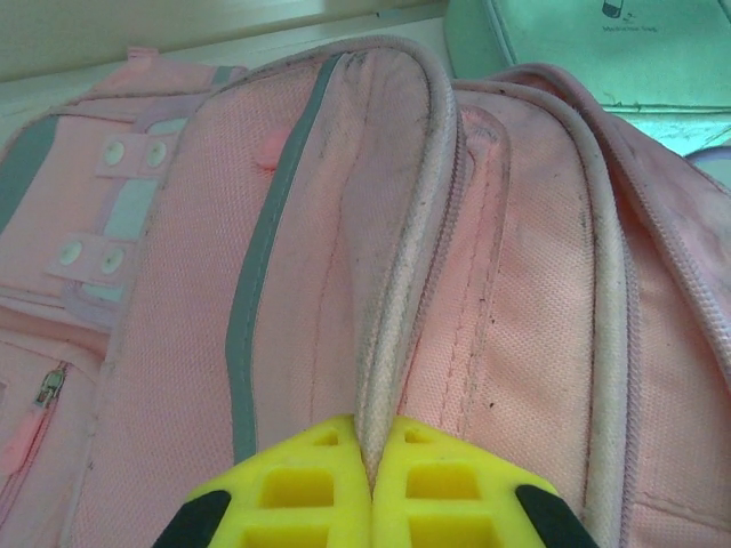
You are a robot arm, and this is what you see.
Input: Does pixel x=355, y=477 or pixel x=649, y=296 sit farther from the camera?
Output: Pixel x=649, y=296 is farther.
Input: How much distance separates the camera from pixel x=677, y=343?
Output: Roughly 103 millimeters from the viewpoint.
Input: Based on this photo, what's the distance between pixel x=16, y=121 and pixel x=488, y=156?
Output: Somewhere around 415 millimeters.
Input: Estimate depth: pixel x=16, y=121.
Output: Roughly 365 millimeters from the viewpoint.
Input: How far from the camera would you say pixel x=272, y=475 is?
Output: 68 millimeters from the camera.
Input: Could you check which is nearer to the camera, pixel x=488, y=156 or pixel x=464, y=473?
Output: Pixel x=464, y=473 is closest.
Input: How distant is pixel x=649, y=296 from pixel x=677, y=343?
Output: My estimate is 12 millimeters.
